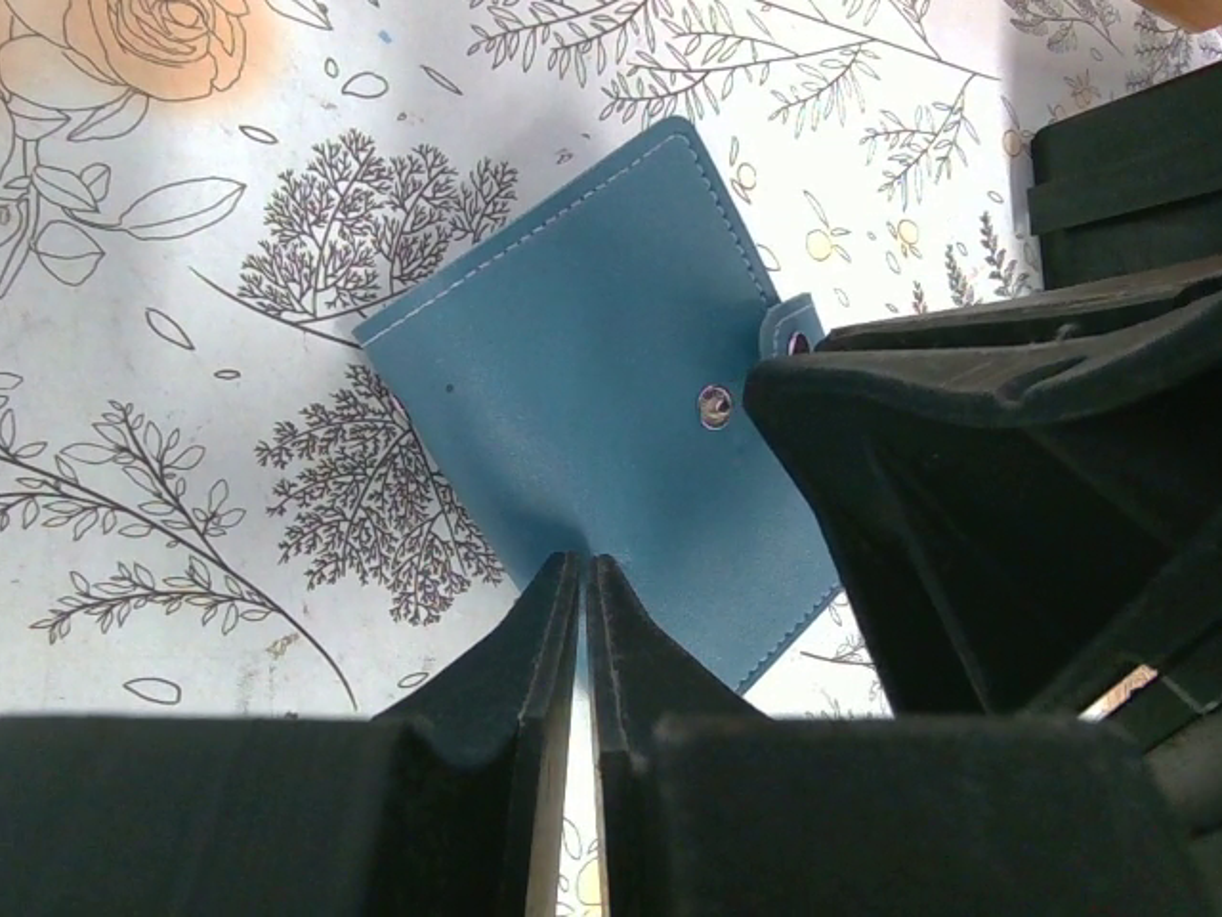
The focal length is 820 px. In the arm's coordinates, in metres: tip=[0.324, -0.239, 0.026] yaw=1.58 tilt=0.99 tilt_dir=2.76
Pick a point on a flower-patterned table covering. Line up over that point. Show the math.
Flower-patterned table covering: pixel (123, 520)
Where the gripper would land: (534, 560)
Gap right in the picture: about -0.073 m
Gap up in the picture: about 0.010 m
Picture right, in the arm's axes = (cos(yaw), sin(yaw)) = (cos(1.58), sin(1.58)) = (-0.009, 1.000)
Picture up, in the arm's axes = (-sin(yaw), cos(yaw)) = (-1.000, -0.009)
Move = gap right * picture right + gap up * picture up = -0.073 * (-0.009, 1.000) + 0.010 * (-1.000, -0.009) = (-0.009, -0.073) m
Goal = tip + move = (0.324, -0.239) + (-0.009, -0.073) = (0.315, -0.312) m
Length of the move = sqrt((-0.009)^2 + (-0.073)^2) = 0.074 m
Lined up to begin with (within 0.02 m)? 0.074 >= 0.02, so no
